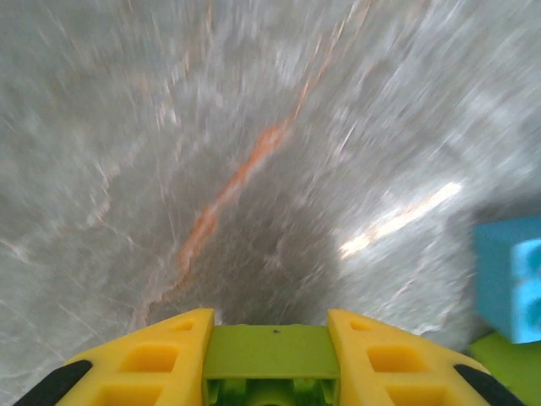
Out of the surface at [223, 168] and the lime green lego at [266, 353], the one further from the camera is the surface at [223, 168].
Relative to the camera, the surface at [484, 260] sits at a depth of 10.6 cm.
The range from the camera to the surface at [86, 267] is 10.4 cm.
